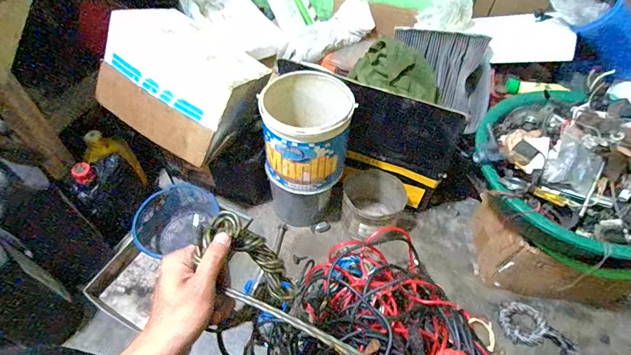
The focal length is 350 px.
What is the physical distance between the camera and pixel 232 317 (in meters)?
0.380

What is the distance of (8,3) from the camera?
544 millimetres

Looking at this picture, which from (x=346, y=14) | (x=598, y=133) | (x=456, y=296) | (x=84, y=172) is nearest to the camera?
(x=598, y=133)

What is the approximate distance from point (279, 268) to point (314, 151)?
1.012 feet

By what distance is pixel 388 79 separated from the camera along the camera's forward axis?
0.800m

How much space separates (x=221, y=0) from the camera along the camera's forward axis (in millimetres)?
987

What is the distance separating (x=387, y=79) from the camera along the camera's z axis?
2.630 feet

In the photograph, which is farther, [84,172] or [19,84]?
[84,172]

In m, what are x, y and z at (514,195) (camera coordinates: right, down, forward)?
(0.320, 0.029, 0.580)

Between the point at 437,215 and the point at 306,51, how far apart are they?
551 mm

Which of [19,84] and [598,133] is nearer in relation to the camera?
[598,133]

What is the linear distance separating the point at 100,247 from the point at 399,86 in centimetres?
77.4

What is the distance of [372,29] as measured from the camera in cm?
95.3

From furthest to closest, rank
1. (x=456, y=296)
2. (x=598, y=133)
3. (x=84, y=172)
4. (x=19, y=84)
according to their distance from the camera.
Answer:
1. (x=456, y=296)
2. (x=84, y=172)
3. (x=19, y=84)
4. (x=598, y=133)

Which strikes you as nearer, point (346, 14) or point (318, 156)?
point (318, 156)

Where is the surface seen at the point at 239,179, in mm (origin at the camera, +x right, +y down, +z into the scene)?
(-195, 5, 888)

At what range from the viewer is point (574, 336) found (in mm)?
760

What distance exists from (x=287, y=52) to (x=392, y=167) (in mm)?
402

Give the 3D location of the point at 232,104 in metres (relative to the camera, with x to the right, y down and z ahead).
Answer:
(-0.161, -0.140, 0.671)

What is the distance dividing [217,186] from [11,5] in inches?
19.64

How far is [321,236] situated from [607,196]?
0.575 metres

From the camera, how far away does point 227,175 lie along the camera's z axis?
864mm

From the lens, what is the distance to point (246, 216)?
35.81 inches
